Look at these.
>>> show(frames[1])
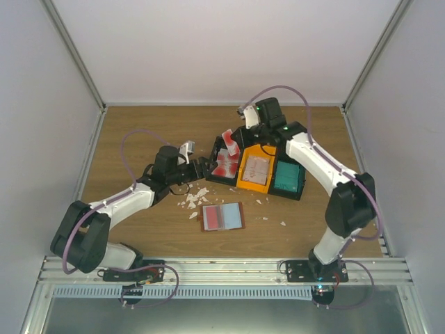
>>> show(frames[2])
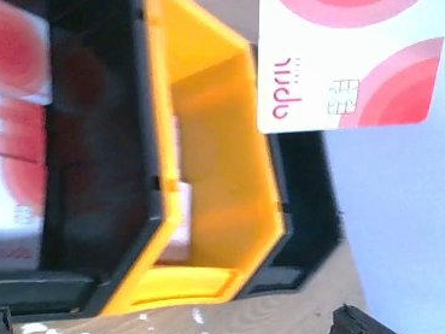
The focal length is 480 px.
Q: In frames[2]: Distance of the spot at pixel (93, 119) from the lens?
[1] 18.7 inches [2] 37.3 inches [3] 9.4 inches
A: 3
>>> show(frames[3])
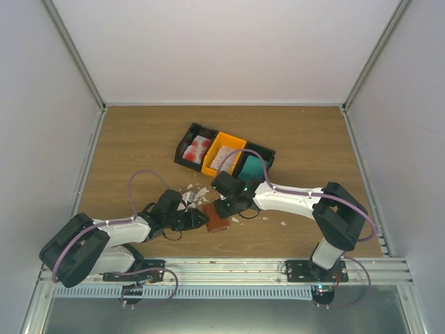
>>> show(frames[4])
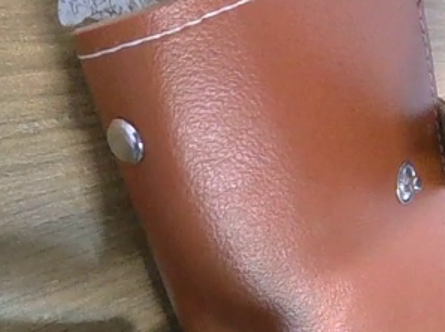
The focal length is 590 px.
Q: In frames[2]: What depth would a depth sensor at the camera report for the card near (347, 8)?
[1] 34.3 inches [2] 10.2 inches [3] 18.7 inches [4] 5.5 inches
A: 4
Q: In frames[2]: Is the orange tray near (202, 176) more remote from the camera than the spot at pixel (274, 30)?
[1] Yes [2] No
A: 1
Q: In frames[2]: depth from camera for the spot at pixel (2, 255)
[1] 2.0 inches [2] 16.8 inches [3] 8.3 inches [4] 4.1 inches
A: 3
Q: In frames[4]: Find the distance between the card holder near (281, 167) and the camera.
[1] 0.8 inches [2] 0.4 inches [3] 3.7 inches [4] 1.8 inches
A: 3
